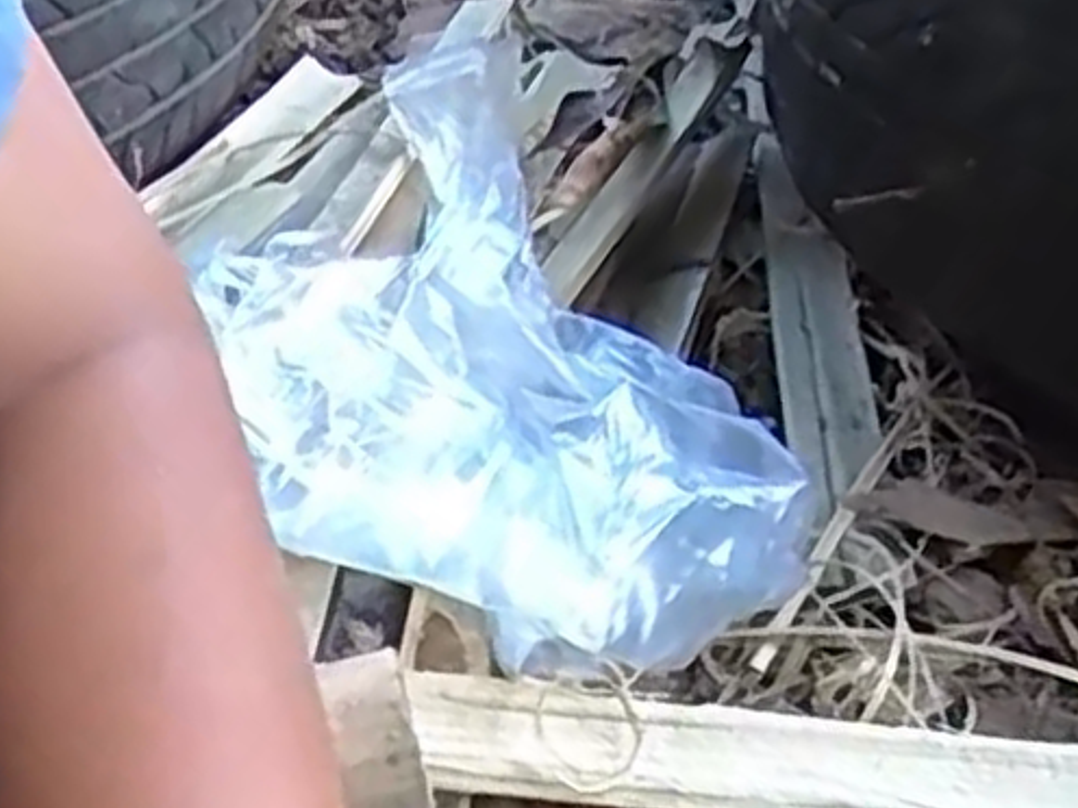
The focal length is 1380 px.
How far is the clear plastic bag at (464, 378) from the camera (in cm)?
41.2
